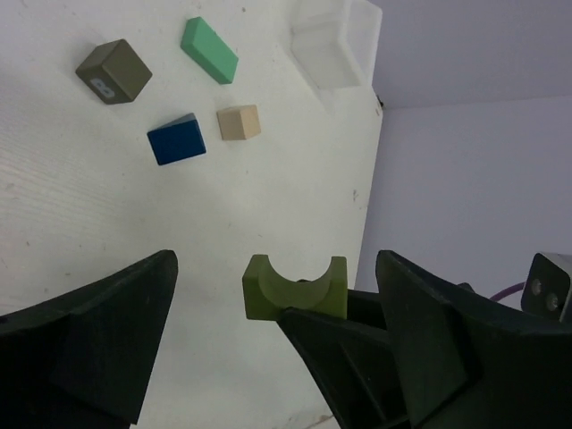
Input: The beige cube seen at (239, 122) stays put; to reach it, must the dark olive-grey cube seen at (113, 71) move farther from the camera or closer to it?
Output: farther
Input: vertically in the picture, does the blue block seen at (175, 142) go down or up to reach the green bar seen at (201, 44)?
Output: up
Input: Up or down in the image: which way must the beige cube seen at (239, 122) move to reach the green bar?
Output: up
